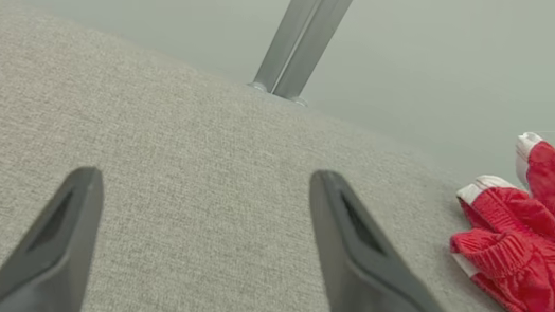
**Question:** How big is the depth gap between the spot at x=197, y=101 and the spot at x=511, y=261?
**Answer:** That's about 2.7 inches.

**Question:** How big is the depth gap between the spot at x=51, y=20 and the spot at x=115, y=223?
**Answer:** That's about 6.3 inches.

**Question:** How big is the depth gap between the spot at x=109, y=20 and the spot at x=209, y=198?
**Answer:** That's about 16.4 inches.

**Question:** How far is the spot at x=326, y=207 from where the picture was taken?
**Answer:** The camera is 3.8 inches from the spot at x=326, y=207.

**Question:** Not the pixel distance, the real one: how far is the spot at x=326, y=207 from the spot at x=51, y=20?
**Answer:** Estimated: 15.0 inches.

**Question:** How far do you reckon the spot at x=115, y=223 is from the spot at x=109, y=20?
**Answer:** Around 21.3 inches.

